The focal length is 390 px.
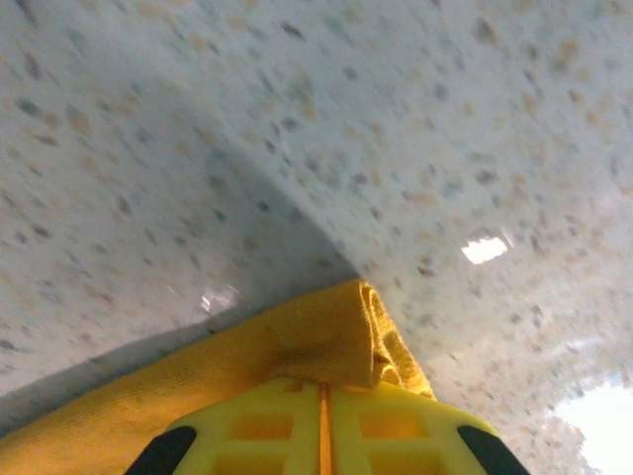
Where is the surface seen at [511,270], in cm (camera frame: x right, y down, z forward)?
(4.1, 0.6, 8.1)

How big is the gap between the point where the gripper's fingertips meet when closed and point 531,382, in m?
0.053

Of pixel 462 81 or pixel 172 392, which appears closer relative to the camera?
pixel 462 81

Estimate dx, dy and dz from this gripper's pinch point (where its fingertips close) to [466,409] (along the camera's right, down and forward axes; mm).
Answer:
(38, 9, 8)

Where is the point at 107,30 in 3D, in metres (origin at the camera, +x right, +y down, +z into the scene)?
(-0.033, -0.033, 0.061)

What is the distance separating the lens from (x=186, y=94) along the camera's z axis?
65 millimetres

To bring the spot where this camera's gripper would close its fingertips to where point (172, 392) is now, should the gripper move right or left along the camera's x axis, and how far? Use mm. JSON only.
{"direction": "left", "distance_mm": 35}

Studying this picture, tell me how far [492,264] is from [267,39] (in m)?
0.061

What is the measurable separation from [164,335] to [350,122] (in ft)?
0.207

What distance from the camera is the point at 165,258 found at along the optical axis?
0.262 feet

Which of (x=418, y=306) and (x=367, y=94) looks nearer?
(x=367, y=94)

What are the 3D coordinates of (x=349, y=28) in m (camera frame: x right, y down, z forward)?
(0.005, -0.034, 0.060)

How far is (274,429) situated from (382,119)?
59 millimetres

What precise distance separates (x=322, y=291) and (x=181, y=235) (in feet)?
0.102

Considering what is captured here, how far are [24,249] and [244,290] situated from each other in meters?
0.046

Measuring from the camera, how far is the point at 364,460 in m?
0.055

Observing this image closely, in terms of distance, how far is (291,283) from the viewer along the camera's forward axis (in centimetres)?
8.3

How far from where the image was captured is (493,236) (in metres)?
0.077

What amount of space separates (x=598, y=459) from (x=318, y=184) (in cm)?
11.6

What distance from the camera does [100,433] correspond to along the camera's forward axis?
0.096 meters

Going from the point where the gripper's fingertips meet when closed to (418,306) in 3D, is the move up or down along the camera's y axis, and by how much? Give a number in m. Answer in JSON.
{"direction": "up", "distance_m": 0.020}

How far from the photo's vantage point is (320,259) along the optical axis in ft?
0.262

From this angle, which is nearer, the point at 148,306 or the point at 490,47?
the point at 490,47

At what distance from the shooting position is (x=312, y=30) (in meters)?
0.061

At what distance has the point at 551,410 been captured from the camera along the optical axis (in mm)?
101
